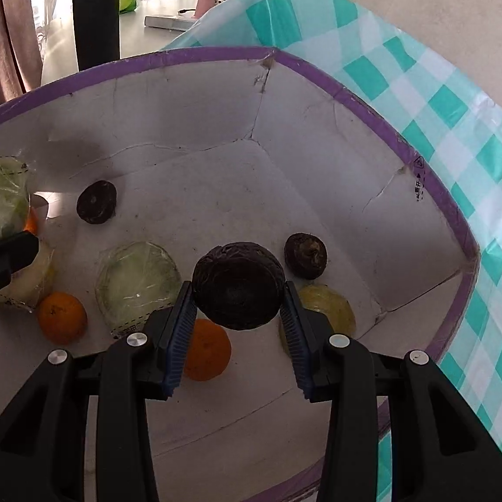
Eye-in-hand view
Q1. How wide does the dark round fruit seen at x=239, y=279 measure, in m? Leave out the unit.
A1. 0.039

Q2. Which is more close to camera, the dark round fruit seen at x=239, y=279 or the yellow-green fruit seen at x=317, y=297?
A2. dark round fruit

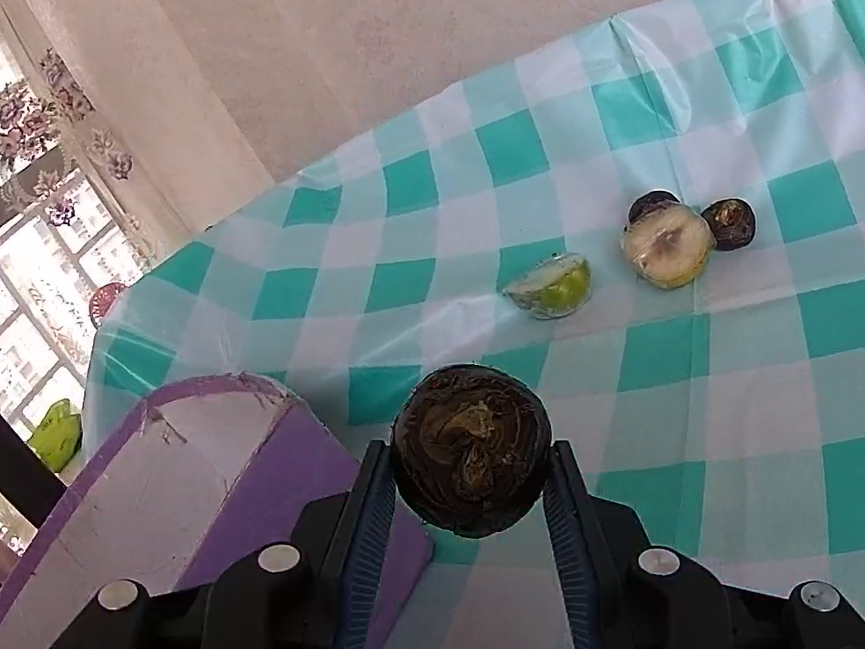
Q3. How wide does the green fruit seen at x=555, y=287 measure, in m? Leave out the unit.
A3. 0.056

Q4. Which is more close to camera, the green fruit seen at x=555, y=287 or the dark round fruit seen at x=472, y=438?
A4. dark round fruit

